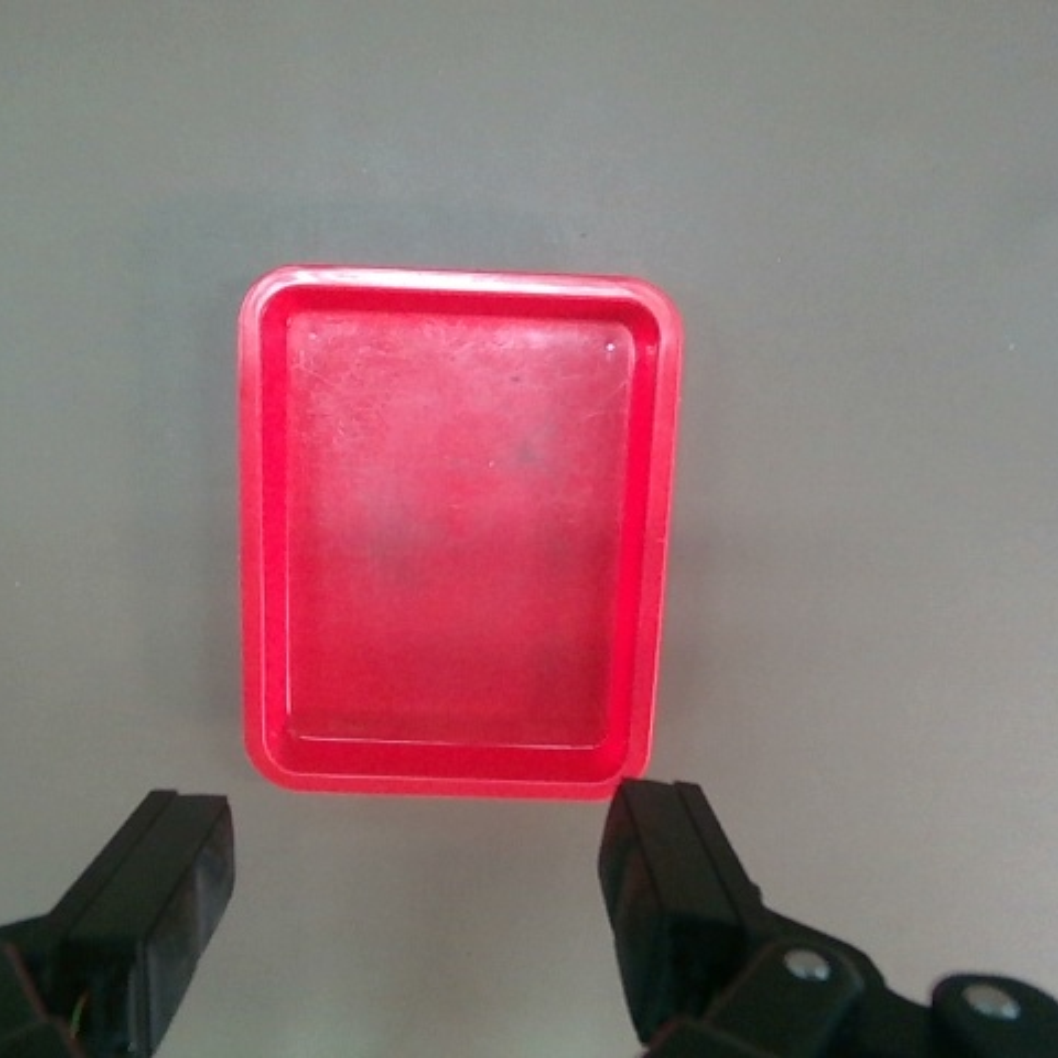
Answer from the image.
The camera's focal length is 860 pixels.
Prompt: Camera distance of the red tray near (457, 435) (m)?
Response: It's about 0.544 meters away.

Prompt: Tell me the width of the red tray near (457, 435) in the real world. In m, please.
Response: Just about 0.264 meters.

